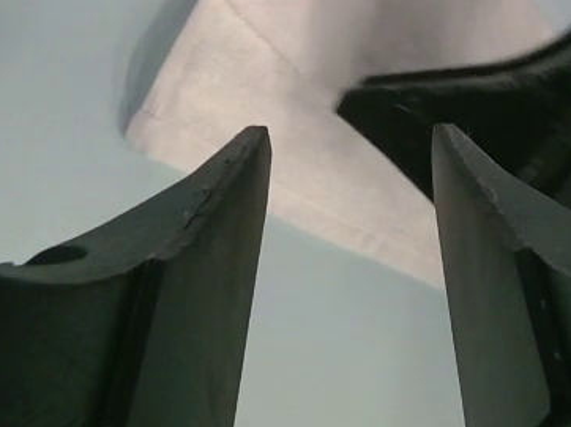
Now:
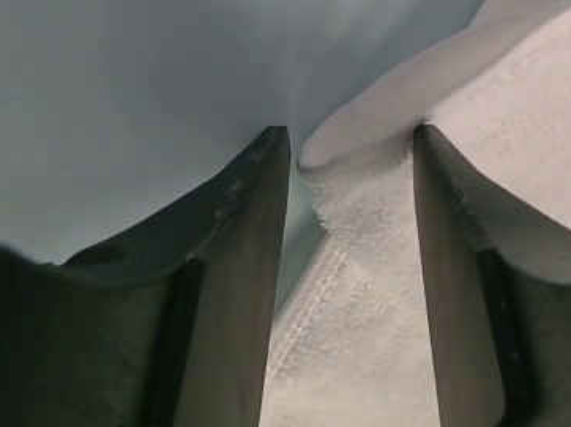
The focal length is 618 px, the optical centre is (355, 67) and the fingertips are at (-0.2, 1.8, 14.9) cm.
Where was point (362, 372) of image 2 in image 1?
[240, 80]
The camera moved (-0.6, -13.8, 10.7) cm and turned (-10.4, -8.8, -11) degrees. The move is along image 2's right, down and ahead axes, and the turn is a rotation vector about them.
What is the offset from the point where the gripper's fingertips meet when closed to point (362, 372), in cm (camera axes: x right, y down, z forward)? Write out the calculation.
Same point in image 1: (240, 80)
Lens distortion: small
Corrected for the turn = (240, 80) rotated by (10.4, 8.8, 11) degrees = (345, -45)
Parallax in y = -45 − 372 = -417 px
Pixels from centre = -45 − 67 = -112 px
Depth = (focal length × move down − pixels from centre × move ahead) ÷ parallax = (618 × (-13.8) − (-112) × 10.7) ÷ (-417) = (-8528.4 − (-1198.4)) ÷ (-417) = -7330 ÷ (-417) = 17.6 cm
Right of the camera = (x − centre x) × depth ÷ focal length = (362 − 355) × 17.6 ÷ 618 = 0.2 cm
Down from the camera = (y − centre y) × depth ÷ focal length = (372 − 67) × 17.6 ÷ 618 = 8.7 cm
Offset = (right, down, depth) − fingertips = (0.2, 8.7, 17.6) − (-0.2, 1.8, 14.9) = (0.4, 6.9, 2.7) cm
Between the fingers? no
